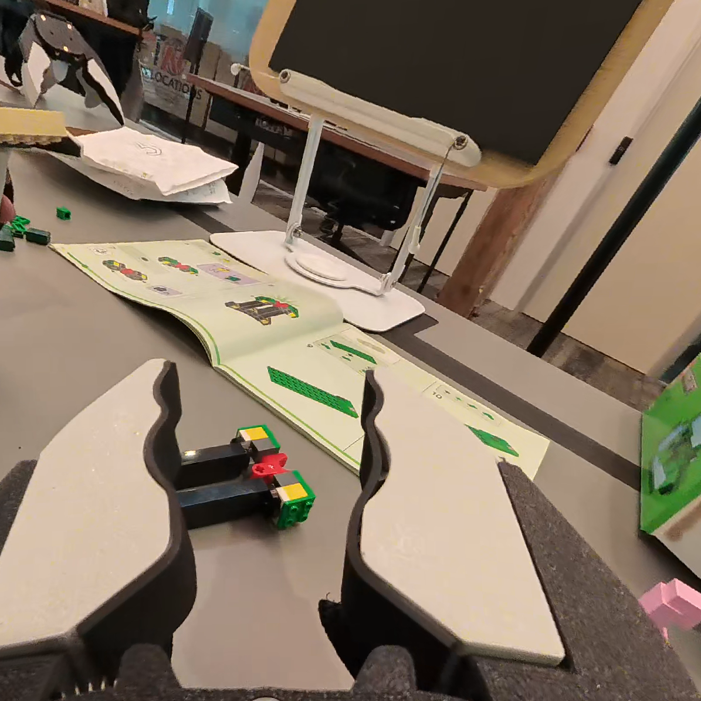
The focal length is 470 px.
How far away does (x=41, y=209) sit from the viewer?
0.420 meters

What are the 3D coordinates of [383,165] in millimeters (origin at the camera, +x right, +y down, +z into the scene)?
(81, -635, 1802)

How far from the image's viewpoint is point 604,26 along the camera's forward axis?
1.375 ft

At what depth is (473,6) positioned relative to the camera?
17.68 inches

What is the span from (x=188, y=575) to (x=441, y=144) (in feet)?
1.412

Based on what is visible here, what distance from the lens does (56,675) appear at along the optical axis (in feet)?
0.158

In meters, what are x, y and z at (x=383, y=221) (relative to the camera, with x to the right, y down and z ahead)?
(0.128, -0.665, 2.698)

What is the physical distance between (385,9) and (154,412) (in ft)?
1.622

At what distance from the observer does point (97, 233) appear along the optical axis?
420 millimetres

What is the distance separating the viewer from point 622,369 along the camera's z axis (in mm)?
3501

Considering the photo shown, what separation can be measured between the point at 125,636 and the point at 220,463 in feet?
0.506

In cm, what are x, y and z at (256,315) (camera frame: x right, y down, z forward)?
(-7.6, -2.4, 35.6)

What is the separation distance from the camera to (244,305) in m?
0.360

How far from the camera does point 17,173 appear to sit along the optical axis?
1.549 feet

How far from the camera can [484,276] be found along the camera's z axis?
8.350 ft
